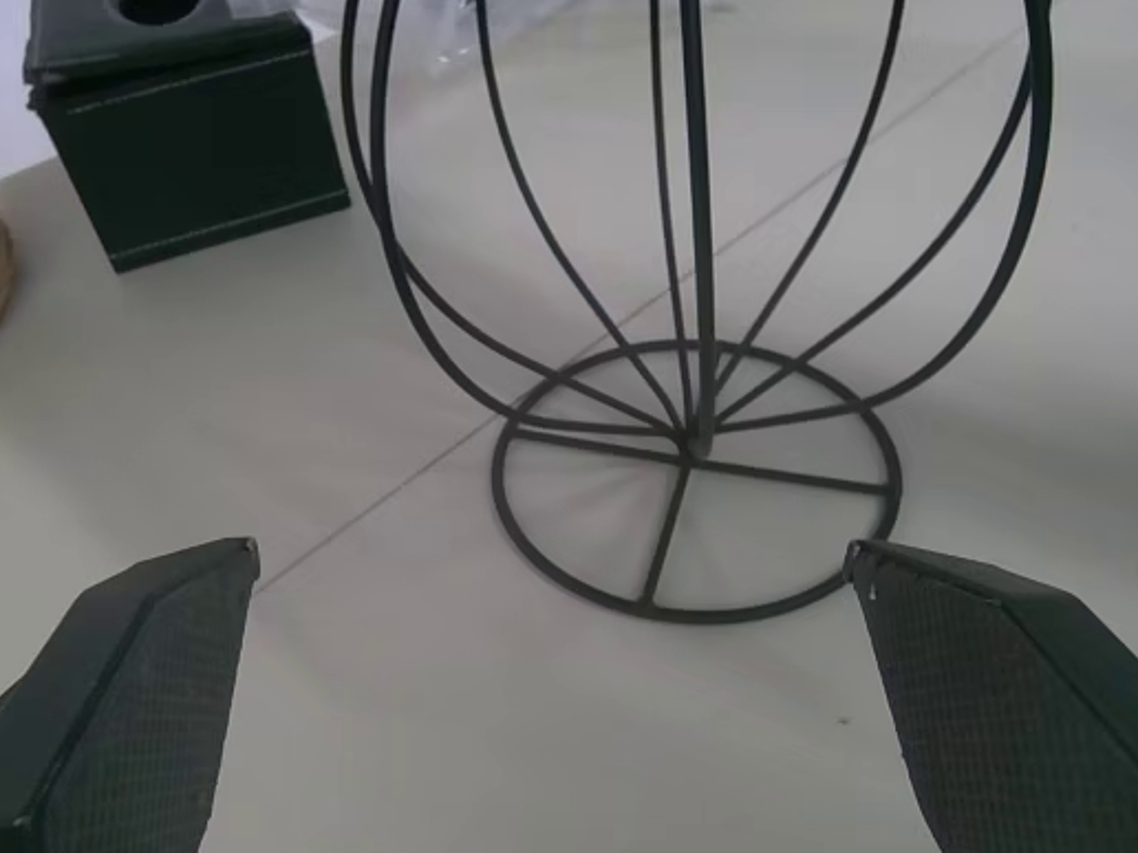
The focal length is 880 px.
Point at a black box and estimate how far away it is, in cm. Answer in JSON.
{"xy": [186, 115], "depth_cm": 37.1}
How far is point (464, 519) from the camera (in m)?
0.267
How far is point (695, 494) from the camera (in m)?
0.262
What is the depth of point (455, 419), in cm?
30.0
